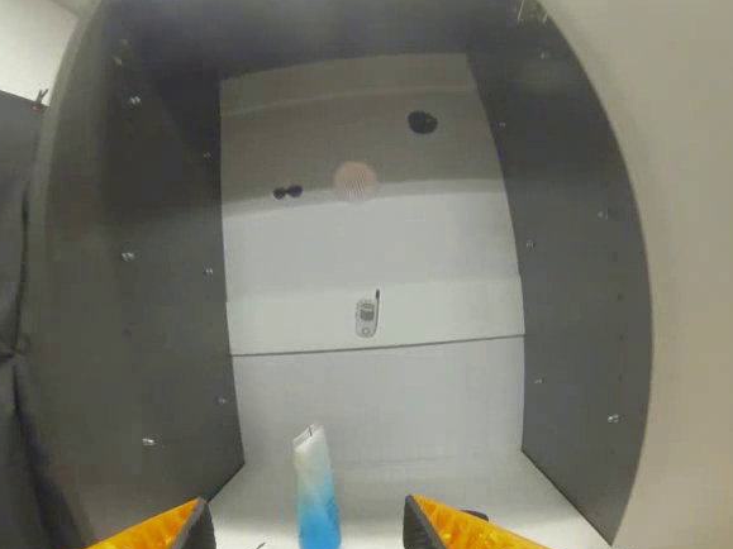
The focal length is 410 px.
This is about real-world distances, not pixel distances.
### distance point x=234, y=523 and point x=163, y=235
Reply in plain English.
Best guess: 12.1 inches.

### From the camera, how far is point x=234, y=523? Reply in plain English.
Estimated at 11.6 inches.

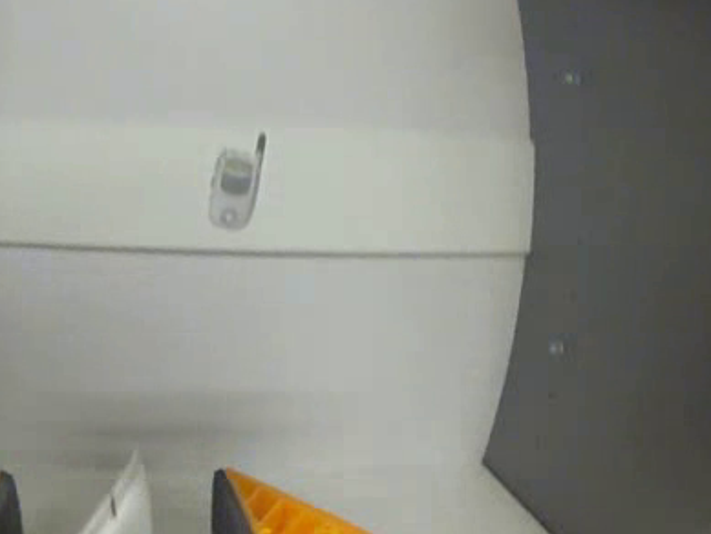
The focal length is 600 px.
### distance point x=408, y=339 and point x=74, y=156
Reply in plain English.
Best guess: 8.8 inches.

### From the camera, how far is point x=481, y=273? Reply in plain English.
Estimated at 14.0 inches.

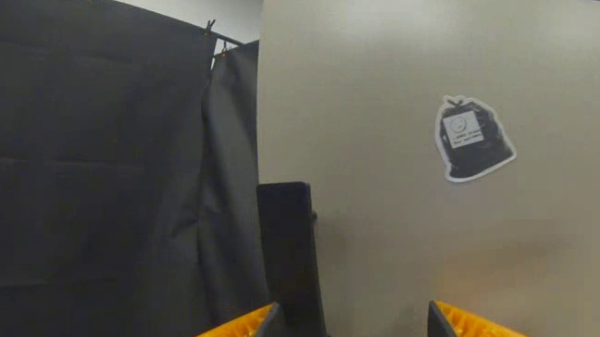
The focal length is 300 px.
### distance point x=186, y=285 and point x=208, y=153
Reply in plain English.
Best guess: 19.9 inches.

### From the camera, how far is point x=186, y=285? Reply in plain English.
Estimated at 34.0 inches.

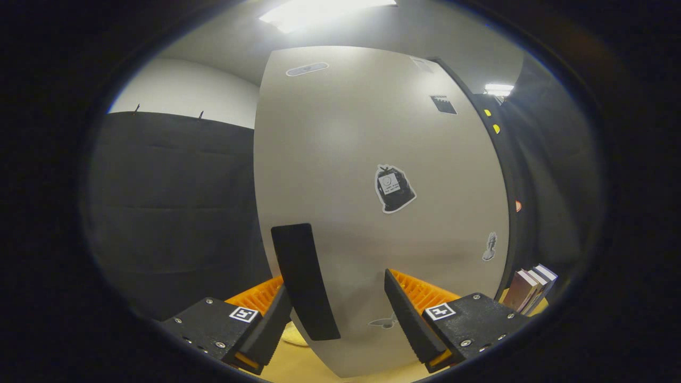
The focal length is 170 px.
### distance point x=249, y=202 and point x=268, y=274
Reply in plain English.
Best guess: 19.9 inches.

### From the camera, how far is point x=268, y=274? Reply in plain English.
Estimated at 34.2 inches.

